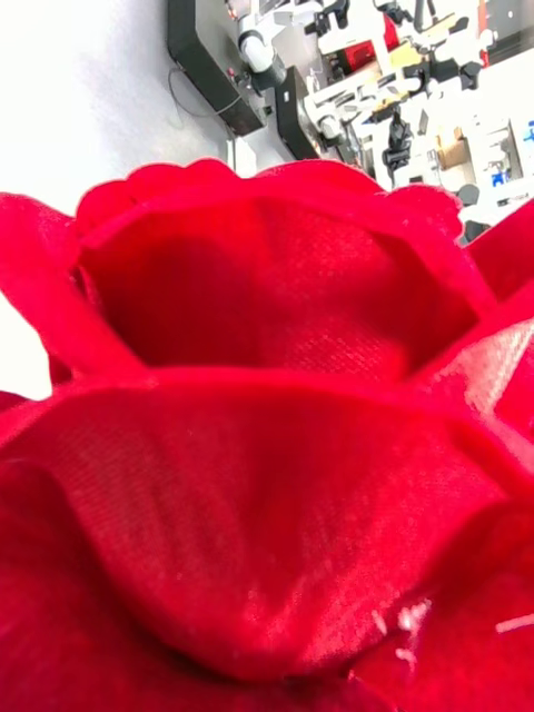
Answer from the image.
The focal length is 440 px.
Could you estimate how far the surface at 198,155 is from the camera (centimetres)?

around 222.5 centimetres

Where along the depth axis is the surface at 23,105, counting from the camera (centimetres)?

around 137.2 centimetres

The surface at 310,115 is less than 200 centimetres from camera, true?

no

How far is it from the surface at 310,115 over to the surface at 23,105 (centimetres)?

around 262.8 centimetres

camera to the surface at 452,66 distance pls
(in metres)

around 3.284 metres

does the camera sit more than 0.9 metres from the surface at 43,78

yes

